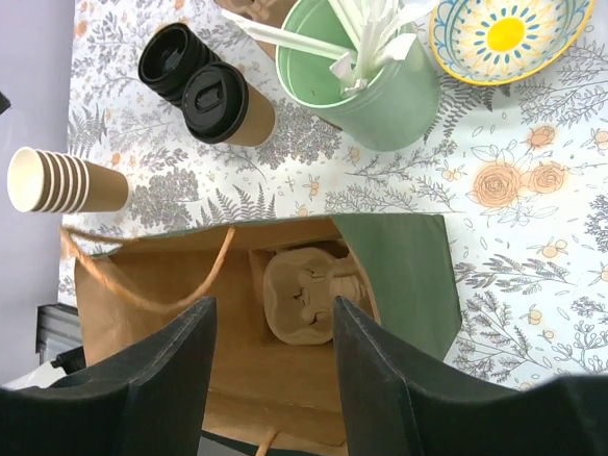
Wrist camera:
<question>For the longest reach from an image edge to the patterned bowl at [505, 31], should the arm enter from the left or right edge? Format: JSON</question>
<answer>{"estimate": "left"}</answer>
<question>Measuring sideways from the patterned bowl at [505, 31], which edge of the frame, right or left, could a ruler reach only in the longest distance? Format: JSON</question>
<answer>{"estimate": "left"}</answer>
